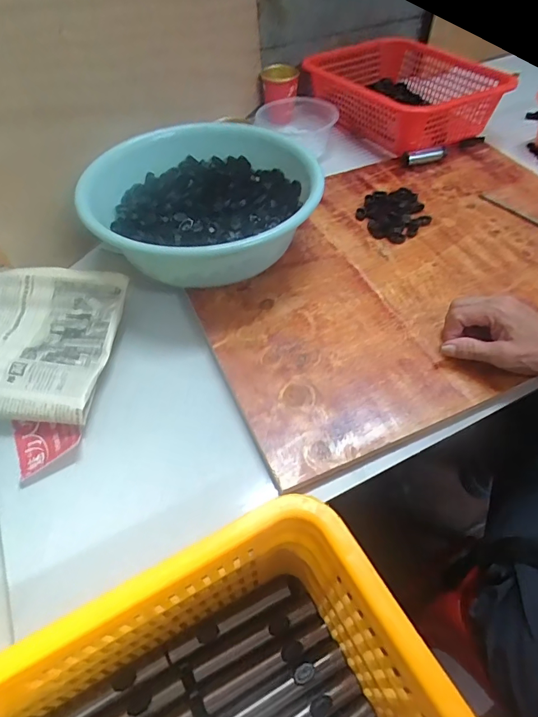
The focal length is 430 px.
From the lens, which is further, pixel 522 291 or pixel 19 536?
pixel 522 291

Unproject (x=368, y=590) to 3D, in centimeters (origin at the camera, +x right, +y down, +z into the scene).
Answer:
(7.1, 16.6, 31.0)

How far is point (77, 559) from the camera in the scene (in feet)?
1.257

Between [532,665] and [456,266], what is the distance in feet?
1.453

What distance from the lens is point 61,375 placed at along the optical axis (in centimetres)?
46.2

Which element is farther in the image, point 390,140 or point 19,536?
point 390,140

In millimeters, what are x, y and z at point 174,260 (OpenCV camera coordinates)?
(-103, -106, 472)

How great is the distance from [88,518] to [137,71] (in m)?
0.575

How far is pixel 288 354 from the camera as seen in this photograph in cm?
49.0

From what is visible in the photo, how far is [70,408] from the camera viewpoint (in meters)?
0.439

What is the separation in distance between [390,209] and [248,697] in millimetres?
625

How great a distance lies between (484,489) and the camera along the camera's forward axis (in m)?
1.050

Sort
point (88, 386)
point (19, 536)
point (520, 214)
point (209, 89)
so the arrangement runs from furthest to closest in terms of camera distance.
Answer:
1. point (209, 89)
2. point (520, 214)
3. point (88, 386)
4. point (19, 536)

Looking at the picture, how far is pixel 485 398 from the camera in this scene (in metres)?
0.455

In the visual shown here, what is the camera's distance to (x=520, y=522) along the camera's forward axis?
49.9 cm

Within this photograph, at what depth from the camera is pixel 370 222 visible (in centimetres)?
62.0

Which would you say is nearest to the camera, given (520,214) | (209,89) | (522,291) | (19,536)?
(19,536)

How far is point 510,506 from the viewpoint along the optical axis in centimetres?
53.8

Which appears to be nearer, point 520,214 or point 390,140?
point 520,214

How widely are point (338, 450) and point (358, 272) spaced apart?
0.262 m

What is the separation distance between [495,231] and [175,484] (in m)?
0.551

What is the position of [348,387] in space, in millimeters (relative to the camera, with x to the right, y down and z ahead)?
(86, 31, 465)

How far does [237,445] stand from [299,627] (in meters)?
0.206
